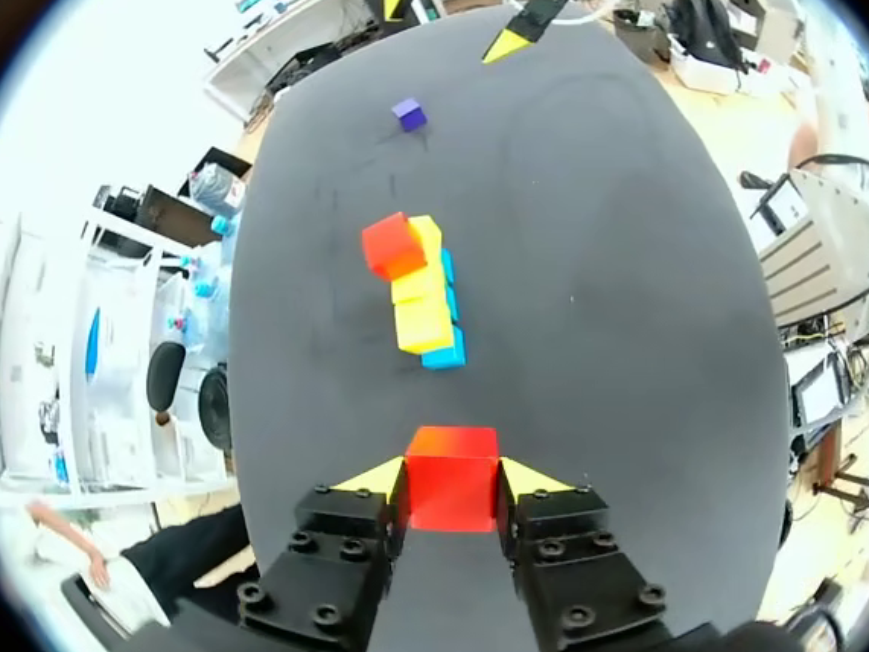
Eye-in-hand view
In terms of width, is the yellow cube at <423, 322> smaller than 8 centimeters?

yep

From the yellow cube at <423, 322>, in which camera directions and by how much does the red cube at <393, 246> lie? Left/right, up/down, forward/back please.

1.8 centimeters to the left, 4.6 centimeters up, 2.0 centimeters back

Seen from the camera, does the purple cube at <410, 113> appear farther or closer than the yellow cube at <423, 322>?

farther

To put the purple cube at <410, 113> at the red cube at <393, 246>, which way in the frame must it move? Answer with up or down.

down

